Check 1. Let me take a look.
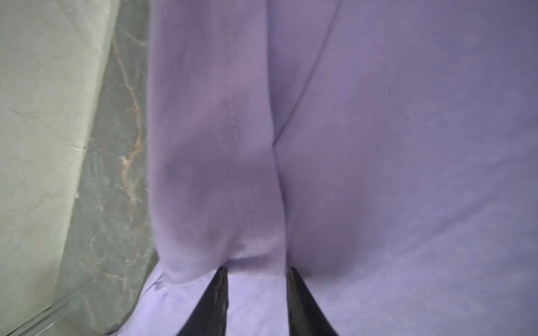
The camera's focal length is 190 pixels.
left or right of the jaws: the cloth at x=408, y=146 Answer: right
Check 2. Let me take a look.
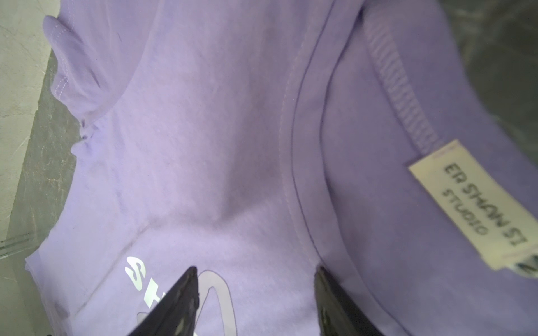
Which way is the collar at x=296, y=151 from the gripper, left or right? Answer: right
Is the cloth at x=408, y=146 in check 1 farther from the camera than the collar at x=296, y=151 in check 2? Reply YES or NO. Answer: NO
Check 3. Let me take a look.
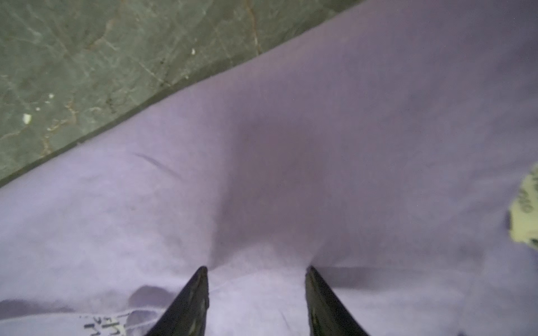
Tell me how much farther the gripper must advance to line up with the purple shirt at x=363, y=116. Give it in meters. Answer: approximately 0.014 meters
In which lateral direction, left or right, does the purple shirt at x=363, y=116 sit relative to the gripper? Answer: right
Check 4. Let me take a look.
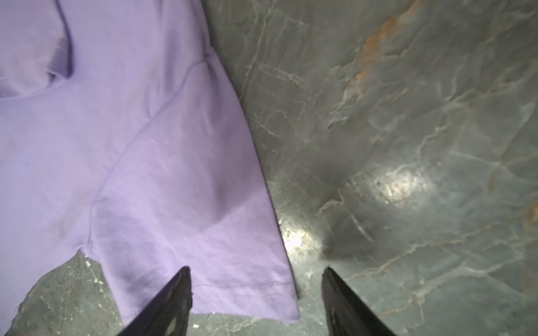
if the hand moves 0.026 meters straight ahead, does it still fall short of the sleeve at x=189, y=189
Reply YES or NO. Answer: YES
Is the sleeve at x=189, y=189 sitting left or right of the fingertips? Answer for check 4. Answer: left
